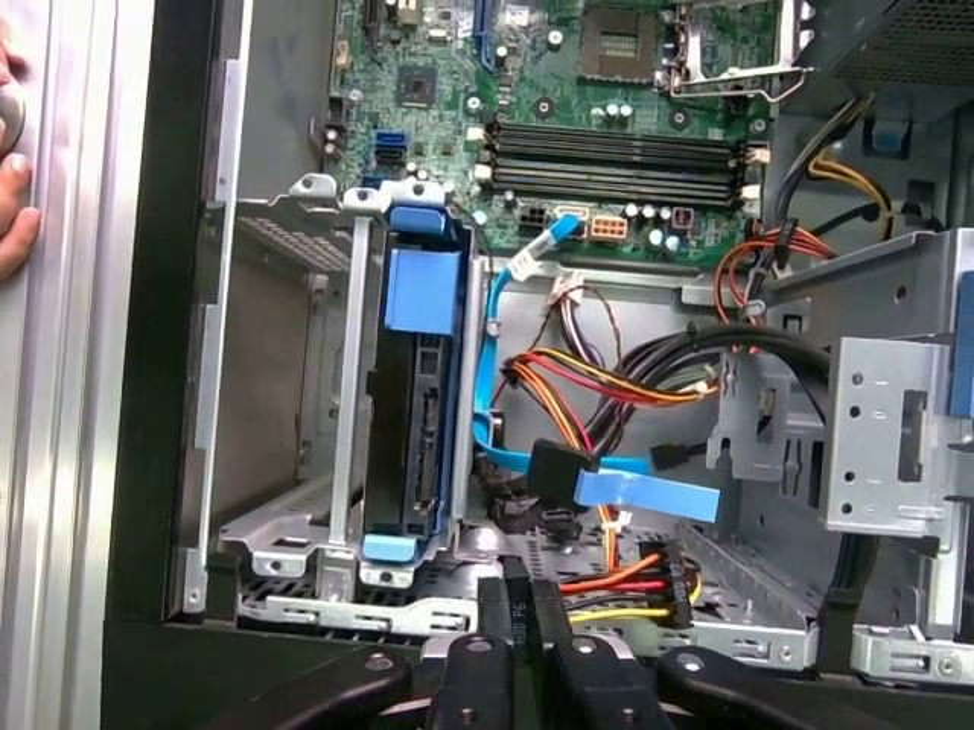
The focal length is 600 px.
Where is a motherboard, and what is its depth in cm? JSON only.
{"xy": [536, 107], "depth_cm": 33.0}
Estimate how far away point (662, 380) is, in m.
0.30
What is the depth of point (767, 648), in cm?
17.8
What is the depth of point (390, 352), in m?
0.20
